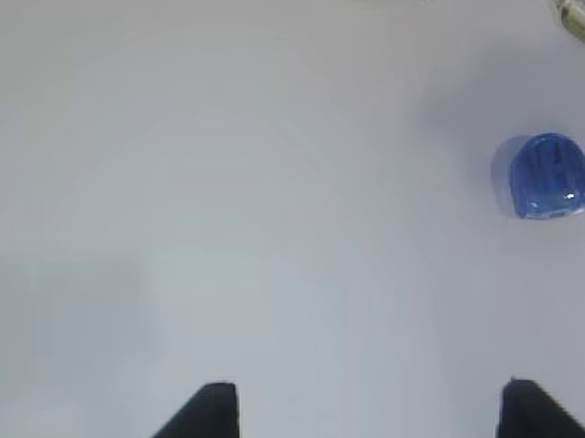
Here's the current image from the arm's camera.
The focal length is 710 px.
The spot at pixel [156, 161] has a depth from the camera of 38.1 centimetres.
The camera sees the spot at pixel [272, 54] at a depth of 38.2 centimetres.
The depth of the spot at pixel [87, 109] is 39.0 centimetres.
